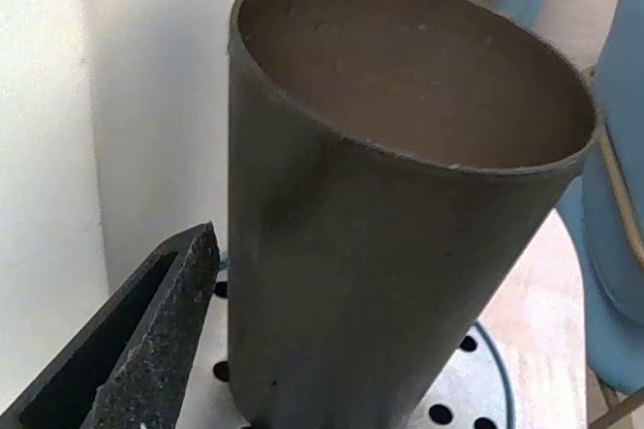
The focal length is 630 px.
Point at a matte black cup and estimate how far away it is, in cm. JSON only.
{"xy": [411, 111], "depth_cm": 16.0}
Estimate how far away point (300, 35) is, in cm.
14.1
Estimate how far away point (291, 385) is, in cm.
15.5
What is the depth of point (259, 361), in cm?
15.8
